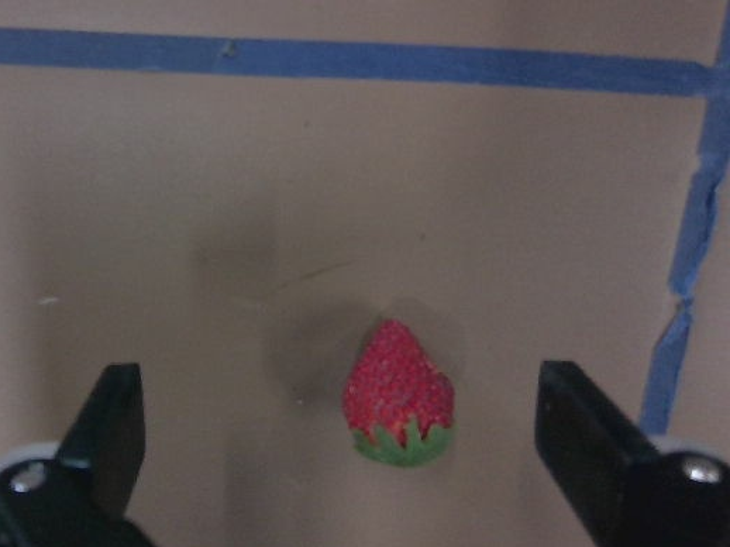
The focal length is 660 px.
Judging by the wrist camera, the tool tip reaches alignment with the strawberry by moving down.
The side of the gripper that the strawberry is on is the right.
